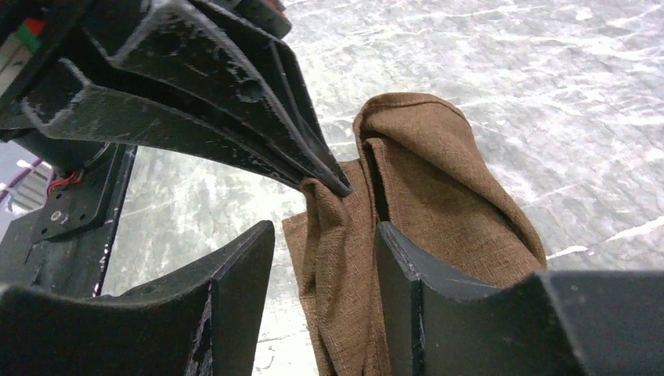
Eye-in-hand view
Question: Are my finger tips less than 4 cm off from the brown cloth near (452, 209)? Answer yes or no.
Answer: No

